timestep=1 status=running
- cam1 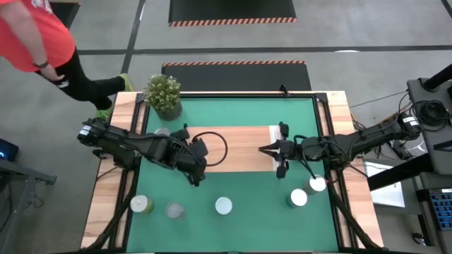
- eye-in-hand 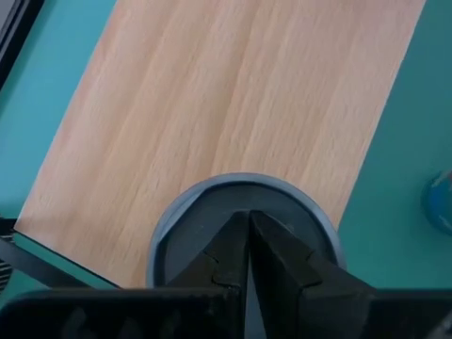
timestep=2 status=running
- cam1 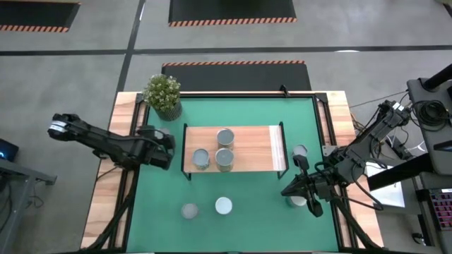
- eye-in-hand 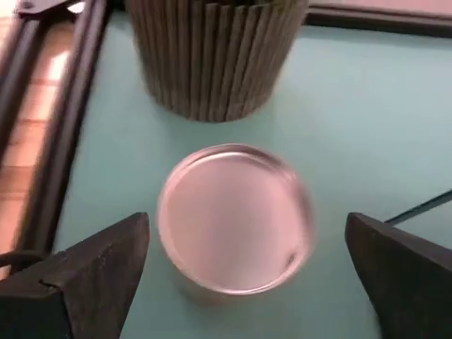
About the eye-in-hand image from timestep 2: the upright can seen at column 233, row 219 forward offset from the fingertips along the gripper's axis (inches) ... 1
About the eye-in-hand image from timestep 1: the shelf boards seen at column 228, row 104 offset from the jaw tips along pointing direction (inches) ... 4
